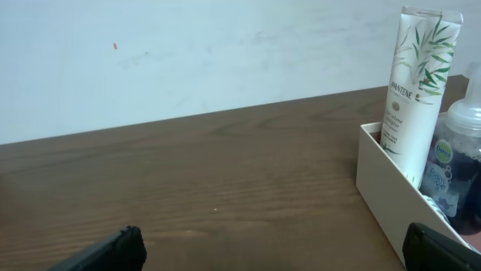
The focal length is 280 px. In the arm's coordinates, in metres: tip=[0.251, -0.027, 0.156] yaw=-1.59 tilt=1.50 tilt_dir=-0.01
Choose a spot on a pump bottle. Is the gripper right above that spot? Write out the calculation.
Pump bottle: pixel (467, 165)
Going straight down, the gripper lands: below the image
Offset right in the image ≈ 0.175 m
Offset up in the image ≈ 0.135 m
Image right, in the arm's axes = (cos(yaw), sin(yaw)) = (cos(-1.59), sin(-1.59)) = (-0.019, -1.000)
Image up, in the arm's axes = (-sin(yaw), cos(yaw)) = (1.000, -0.019)
Move = offset right × image right + offset up × image up = 0.175 × (-0.019, -1.000) + 0.135 × (1.000, -0.019) = (0.132, -0.178) m
Goal = tip + move = (0.251, -0.027) + (0.132, -0.178) = (0.383, -0.205) m
Length of the move = √(0.132² + (-0.178)²) = 0.222 m
Lined up (within 0.02 m)? 0.222 ≥ 0.02, so no
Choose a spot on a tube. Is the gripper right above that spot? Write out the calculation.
Tube: pixel (417, 89)
Going straight down, the gripper lands: below the image
Offset right in the image ≈ 0.130 m
Offset up in the image ≈ 0.164 m
Image right, in the arm's axes = (cos(yaw), sin(yaw)) = (cos(-1.59), sin(-1.59)) = (-0.019, -1.000)
Image up, in the arm's axes = (-sin(yaw), cos(yaw)) = (1.000, -0.019)
Move = offset right × image right + offset up × image up = 0.130 × (-0.019, -1.000) + 0.164 × (1.000, -0.019) = (0.162, -0.133) m
Goal = tip + move = (0.251, -0.027) + (0.162, -0.133) = (0.413, -0.160) m
Length of the move = √(0.162² + (-0.133)²) = 0.210 m
Lined up (within 0.02 m)? 0.210 ≥ 0.02, so no
